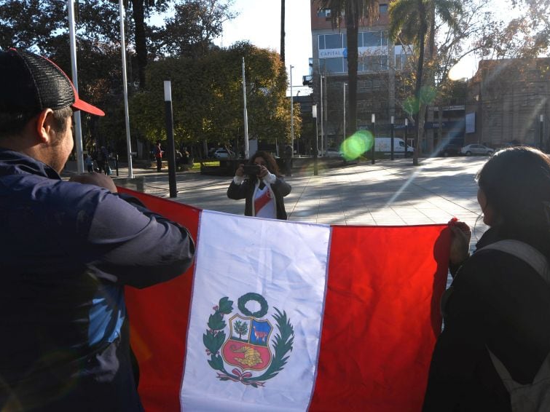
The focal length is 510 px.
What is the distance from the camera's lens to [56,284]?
3.83 feet

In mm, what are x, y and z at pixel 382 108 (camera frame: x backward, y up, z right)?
(-56275, 10769, 11858)

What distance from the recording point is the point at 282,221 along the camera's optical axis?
286 centimetres

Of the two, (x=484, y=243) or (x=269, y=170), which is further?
(x=269, y=170)

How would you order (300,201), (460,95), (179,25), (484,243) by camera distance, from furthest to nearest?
(460,95) > (179,25) > (300,201) > (484,243)

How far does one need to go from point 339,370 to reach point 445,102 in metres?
59.0

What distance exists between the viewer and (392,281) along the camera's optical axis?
2.73 meters

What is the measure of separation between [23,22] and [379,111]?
37.3 m

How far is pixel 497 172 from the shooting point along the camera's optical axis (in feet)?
5.69

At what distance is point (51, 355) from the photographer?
1.22 m

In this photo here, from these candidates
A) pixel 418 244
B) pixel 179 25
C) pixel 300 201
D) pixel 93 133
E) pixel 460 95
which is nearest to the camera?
pixel 418 244

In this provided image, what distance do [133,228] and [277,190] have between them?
413 cm

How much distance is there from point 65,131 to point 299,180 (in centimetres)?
1966

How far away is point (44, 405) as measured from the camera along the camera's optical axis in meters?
1.23

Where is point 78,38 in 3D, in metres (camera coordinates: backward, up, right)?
(-33.50, 11.04, -12.98)

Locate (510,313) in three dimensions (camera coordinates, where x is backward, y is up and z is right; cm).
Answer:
(-156, -33, 72)

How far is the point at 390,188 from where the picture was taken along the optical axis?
16227 mm

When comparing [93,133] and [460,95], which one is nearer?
[93,133]

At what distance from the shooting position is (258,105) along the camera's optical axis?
2701cm

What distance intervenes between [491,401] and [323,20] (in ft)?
211

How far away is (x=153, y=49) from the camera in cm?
3558

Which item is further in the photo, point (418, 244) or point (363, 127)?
point (363, 127)

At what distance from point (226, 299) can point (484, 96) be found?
57430mm
